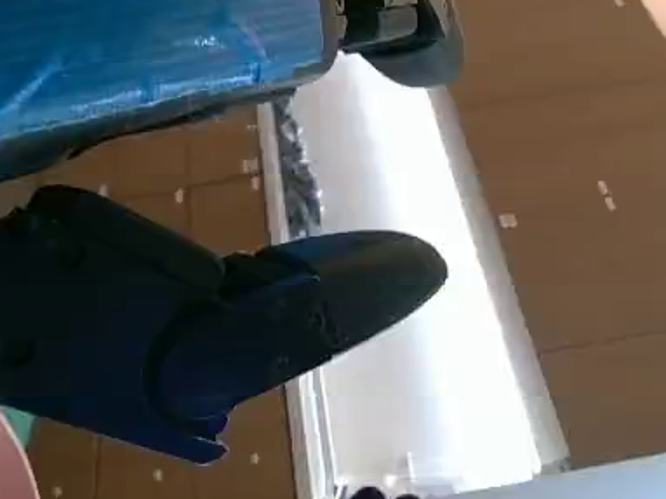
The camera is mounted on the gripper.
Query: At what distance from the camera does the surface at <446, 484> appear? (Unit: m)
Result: 2.05 metres.
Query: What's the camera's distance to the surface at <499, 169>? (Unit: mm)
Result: 2297 millimetres.
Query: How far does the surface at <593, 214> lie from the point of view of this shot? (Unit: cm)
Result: 216 centimetres.
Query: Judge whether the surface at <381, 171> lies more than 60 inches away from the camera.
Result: Yep.
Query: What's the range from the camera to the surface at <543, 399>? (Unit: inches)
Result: 75 inches.
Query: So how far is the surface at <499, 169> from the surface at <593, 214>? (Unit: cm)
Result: 34 centimetres.
